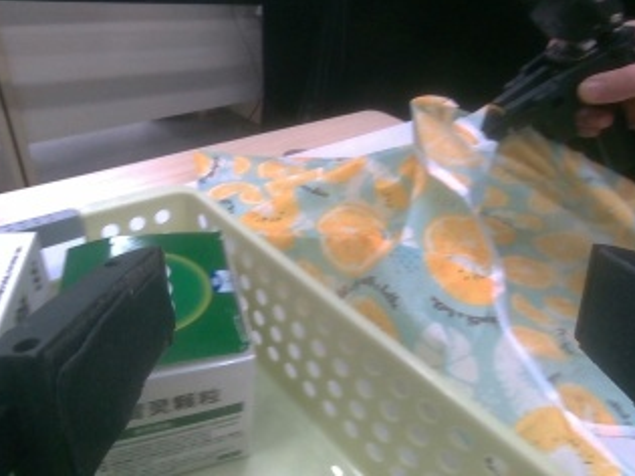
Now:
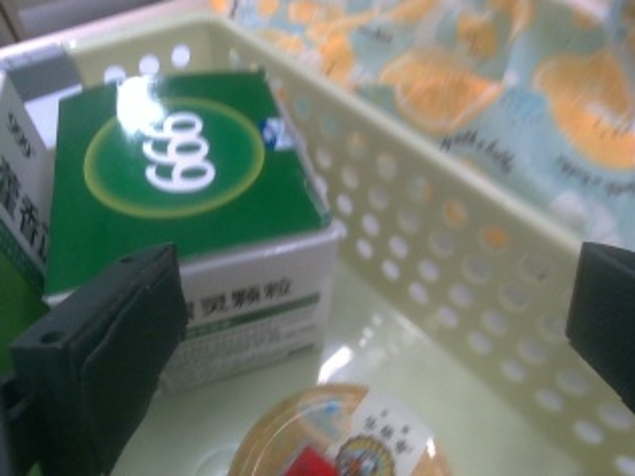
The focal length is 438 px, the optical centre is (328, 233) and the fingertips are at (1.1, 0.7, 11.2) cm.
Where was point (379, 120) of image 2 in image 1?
[297, 273]
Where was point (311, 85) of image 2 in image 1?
[253, 244]
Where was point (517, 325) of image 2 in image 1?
[396, 435]
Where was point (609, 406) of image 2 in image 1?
out of view
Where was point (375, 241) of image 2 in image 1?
[298, 364]
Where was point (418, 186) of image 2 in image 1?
[323, 323]
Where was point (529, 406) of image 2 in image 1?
out of view
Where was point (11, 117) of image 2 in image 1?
[33, 264]
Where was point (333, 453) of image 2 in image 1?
out of view
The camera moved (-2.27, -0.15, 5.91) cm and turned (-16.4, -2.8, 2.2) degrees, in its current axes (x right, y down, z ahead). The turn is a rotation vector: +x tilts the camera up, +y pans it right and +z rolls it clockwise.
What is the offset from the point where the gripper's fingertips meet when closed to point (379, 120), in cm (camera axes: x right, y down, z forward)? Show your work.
In image 1: (297, 273)
Lens distortion: small
Without the rotation = (297, 273) rotated by (16.4, 2.8, -2.2) degrees = (317, 147)
Shift in x = 317 − 379 = -62 px
Pixels from centre = 317 − 328 = -11 px
Depth = (focal length × move right − pixels from centre × move ahead) ÷ shift = (438 × (-2.27) − (-11) × 5.91) ÷ (-62) = (-994.26 − (-65.01)) ÷ (-62) = -929.25 ÷ (-62) = 15.0 cm
Right of the camera = (x − centre x) × depth ÷ focal length = (379 − 328) × 15.0 ÷ 438 = 1.7 cm
Down from the camera = (y − centre y) × depth ÷ focal length = (120 − 233) × 15.0 ÷ 438 = -3.9 cm
Offset = (right, down, depth) − fingertips = (1.7, -3.9, 15.0) − (1.1, 0.7, 11.2) = (0.6, -4.6, 3.8) cm
Would the fingertips close on that exact spot? no
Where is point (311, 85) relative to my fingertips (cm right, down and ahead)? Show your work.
In image 1: (253, 244)
Lens distortion: small
Without the rotation = (253, 244) rotated by (16.4, 2.8, -2.2) degrees = (271, 119)
Shift in x = 271 − 311 = -40 px
Pixels from centre = 271 − 328 = -57 px
Depth = (focal length × move right − pixels from centre × move ahead) ÷ shift = (438 × (-2.27) − (-57) × 5.91) ÷ (-40) = (-994.26 − (-336.87)) ÷ (-40) = -657.39 ÷ (-40) = 16.4 cm
Right of the camera = (x − centre x) × depth ÷ focal length = (311 − 328) × 16.4 ÷ 438 = -0.6 cm
Down from the camera = (y − centre y) × depth ÷ focal length = (85 − 233) × 16.4 ÷ 438 = -5.5 cm
Offset = (right, down, depth) − fingertips = (-0.6, -5.5, 16.4) − (1.1, 0.7, 11.2) = (-1.7, -6.2, 5.2) cm
Would the fingertips close on that exact spot? no
